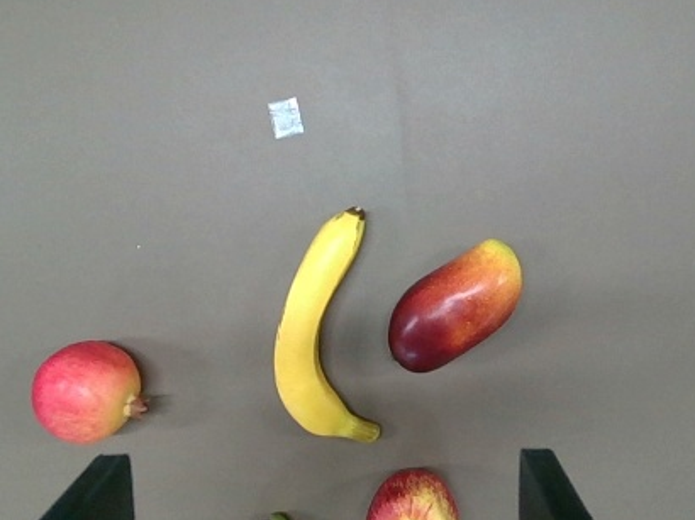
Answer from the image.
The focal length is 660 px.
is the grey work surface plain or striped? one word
plain
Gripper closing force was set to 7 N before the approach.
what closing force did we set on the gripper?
7 N
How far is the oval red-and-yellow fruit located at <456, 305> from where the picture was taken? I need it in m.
about 0.484 m
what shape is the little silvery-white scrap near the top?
roughly rectangular
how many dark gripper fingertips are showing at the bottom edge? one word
two
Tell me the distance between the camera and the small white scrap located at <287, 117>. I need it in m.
about 0.531 m
